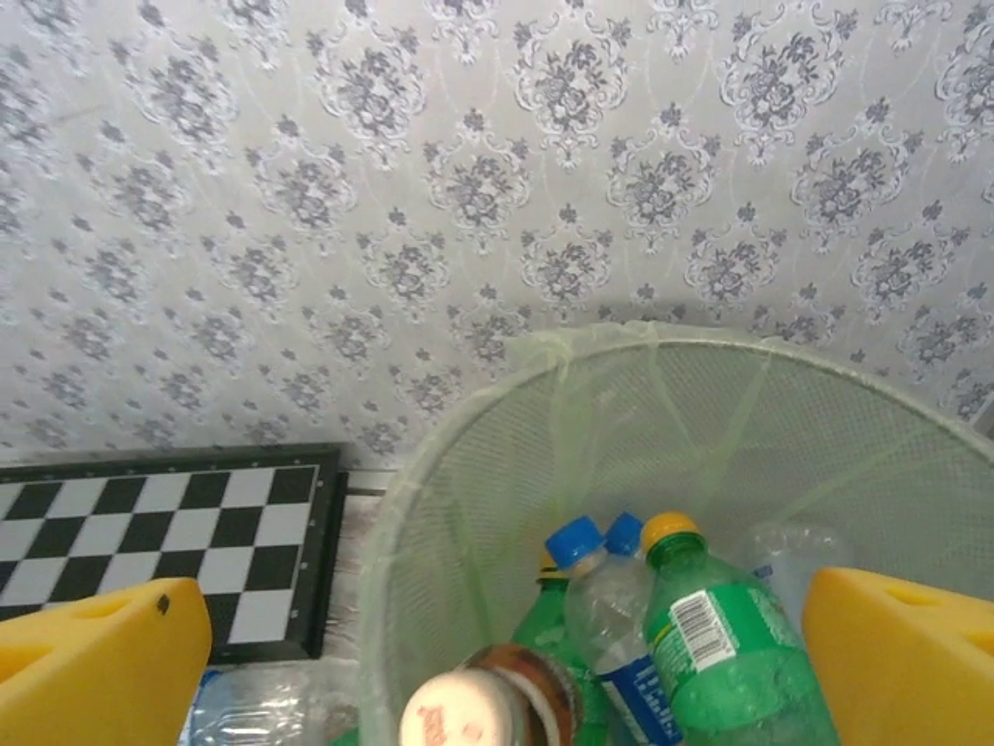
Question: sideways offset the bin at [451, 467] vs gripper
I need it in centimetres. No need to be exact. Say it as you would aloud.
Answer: Left by two centimetres

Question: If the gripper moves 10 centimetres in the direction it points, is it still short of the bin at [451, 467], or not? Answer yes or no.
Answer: Yes

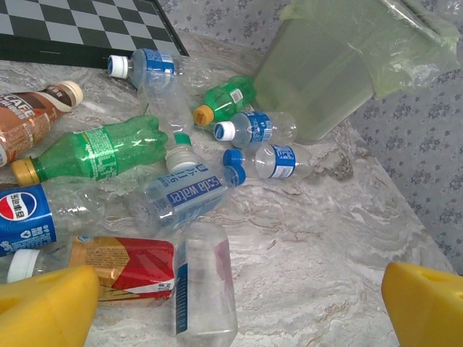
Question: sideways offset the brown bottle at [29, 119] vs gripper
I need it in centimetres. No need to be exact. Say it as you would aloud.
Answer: Left by twenty-one centimetres

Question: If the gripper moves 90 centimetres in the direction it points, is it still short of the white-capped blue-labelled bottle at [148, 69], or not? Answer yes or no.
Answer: No

